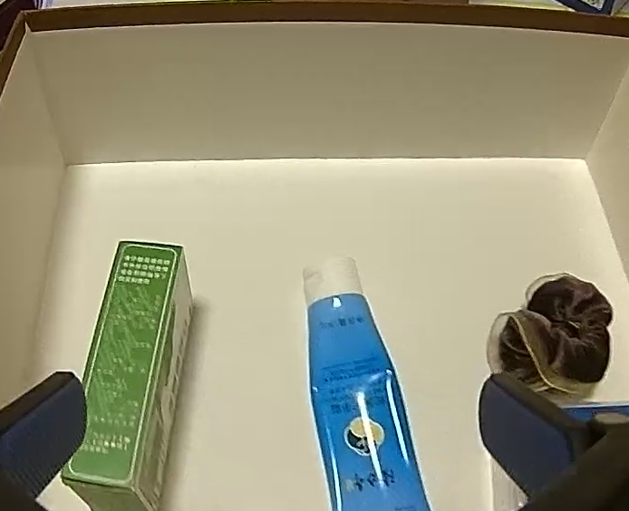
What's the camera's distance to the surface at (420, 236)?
The camera is 38.5 centimetres from the surface at (420, 236).

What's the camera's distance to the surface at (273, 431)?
The camera is 31.6 centimetres from the surface at (273, 431).

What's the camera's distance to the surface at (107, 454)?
The camera is 24.6 centimetres from the surface at (107, 454).

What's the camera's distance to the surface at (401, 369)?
The camera is 33.8 centimetres from the surface at (401, 369).

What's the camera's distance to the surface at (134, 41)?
The camera is 32.5 centimetres from the surface at (134, 41).

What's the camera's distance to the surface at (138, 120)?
The camera is 37.3 centimetres from the surface at (138, 120).

